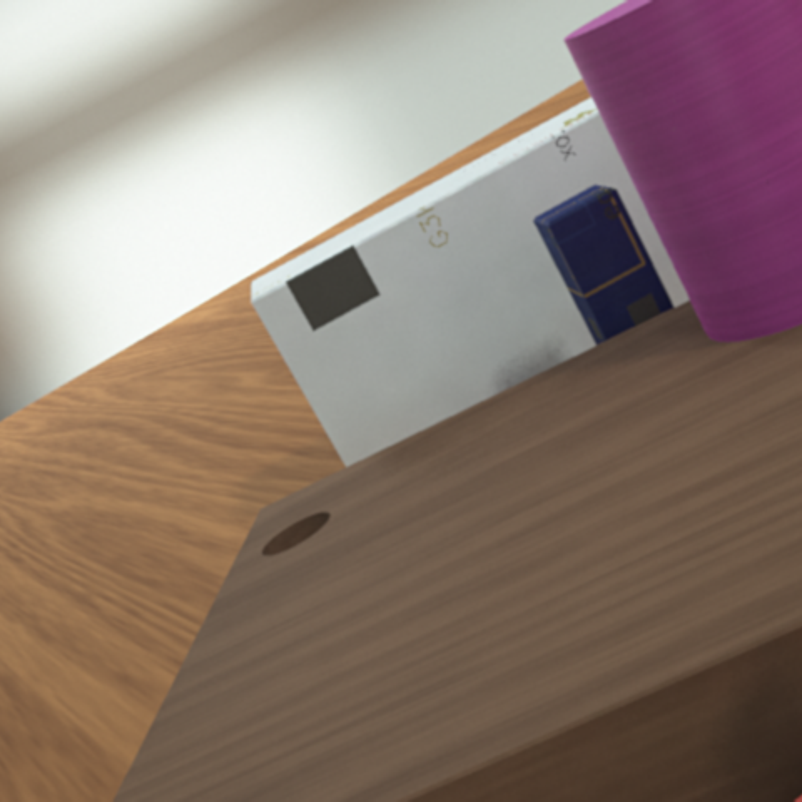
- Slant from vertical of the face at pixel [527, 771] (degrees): 0°
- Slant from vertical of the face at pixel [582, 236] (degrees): 0°
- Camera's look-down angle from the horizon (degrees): 13°
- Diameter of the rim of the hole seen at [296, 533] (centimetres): 1.7cm
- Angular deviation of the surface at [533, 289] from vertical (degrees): 0°
